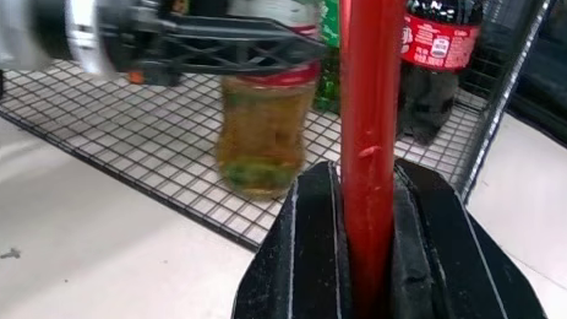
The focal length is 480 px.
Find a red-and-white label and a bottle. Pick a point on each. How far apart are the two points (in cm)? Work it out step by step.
Red-and-white label: pixel (435, 46), depth ≈ 33.3 cm
Bottle: pixel (443, 17), depth ≈ 32.8 cm
Offset across the image ≈ 1.9 cm
Depth offset = 33.3 − 32.8 = 0.5 cm
Straight-line distance = √(offset across the image² + depth offset²) = √(1.9² + 0.5²) = 2.0 cm
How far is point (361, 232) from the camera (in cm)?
6.9
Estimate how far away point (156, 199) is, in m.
0.282
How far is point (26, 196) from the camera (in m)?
0.267
